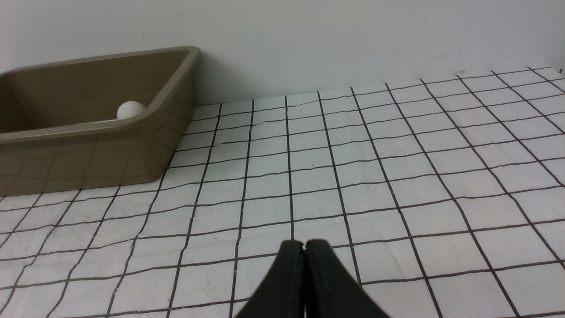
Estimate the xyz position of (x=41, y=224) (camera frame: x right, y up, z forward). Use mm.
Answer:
(-257, -60, 415)

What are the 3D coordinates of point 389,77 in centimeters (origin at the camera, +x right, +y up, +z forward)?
(14.3, 12.9, 58.3)

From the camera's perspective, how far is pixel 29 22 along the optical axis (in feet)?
1.79

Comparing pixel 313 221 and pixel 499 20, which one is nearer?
pixel 313 221

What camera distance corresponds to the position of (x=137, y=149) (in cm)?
41.7

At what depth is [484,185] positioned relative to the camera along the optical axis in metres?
0.37

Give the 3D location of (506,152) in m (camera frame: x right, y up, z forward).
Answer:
(0.220, 0.014, 0.411)

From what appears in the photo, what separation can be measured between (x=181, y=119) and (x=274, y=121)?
121mm

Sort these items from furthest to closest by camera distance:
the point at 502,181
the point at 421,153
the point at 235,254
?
the point at 421,153 → the point at 502,181 → the point at 235,254

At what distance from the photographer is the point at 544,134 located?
428mm

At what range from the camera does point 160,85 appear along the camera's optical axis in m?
0.57

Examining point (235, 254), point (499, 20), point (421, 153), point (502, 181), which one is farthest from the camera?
point (499, 20)

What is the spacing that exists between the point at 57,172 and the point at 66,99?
0.19 metres

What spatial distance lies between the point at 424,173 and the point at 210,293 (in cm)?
23.3

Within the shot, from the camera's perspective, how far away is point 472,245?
0.32 m

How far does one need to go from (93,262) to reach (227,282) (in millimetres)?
131

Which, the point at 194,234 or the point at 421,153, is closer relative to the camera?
the point at 194,234

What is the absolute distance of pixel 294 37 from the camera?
55.2cm

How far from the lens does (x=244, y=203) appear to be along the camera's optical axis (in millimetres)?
399

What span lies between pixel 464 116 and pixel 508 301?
0.861ft

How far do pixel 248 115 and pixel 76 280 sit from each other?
0.999 feet

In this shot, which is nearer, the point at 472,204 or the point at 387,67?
the point at 472,204

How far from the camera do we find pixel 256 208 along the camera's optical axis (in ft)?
1.28
